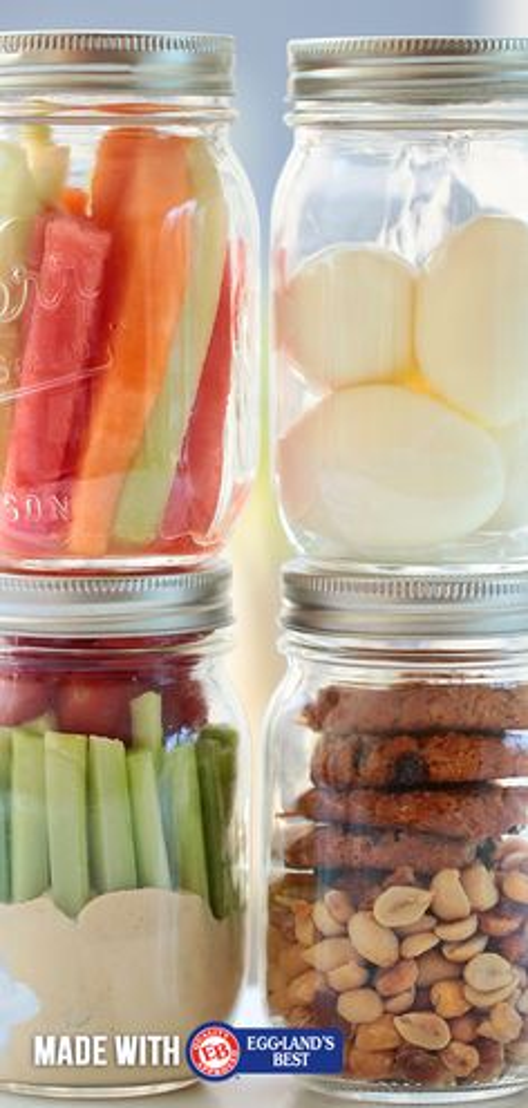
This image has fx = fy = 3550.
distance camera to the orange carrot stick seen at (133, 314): 84.4 centimetres
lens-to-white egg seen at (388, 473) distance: 84.6 centimetres
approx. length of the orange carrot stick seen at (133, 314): 10.1 centimetres
